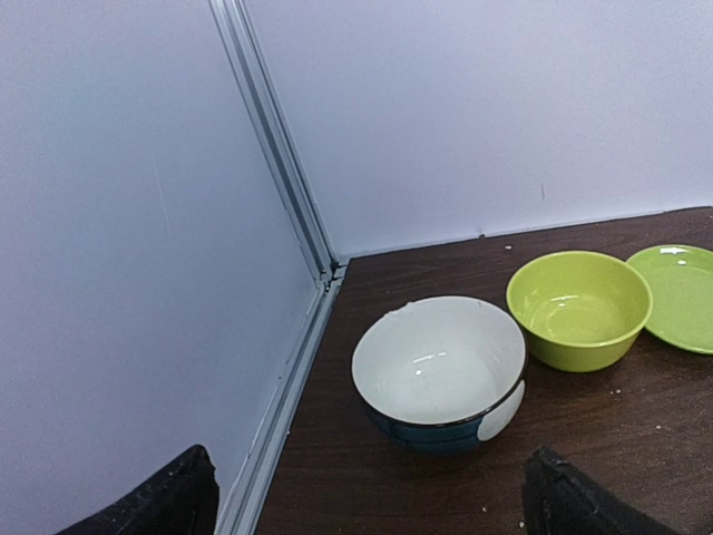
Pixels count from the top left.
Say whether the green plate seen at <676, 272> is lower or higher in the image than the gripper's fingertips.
higher

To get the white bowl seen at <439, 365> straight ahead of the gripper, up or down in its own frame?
down

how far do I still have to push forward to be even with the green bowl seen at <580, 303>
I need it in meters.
0.189 meters

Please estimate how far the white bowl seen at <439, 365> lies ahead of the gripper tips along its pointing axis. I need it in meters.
0.156 meters

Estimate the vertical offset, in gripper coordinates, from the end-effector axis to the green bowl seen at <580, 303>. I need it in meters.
down by 0.050 meters

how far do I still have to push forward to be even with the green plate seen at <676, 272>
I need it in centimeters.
20.0 centimeters

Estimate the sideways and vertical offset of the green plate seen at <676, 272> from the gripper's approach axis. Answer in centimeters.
right by 30.3 centimeters and down by 2.4 centimeters

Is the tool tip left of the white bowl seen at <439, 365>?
yes

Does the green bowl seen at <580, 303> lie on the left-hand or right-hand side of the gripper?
right

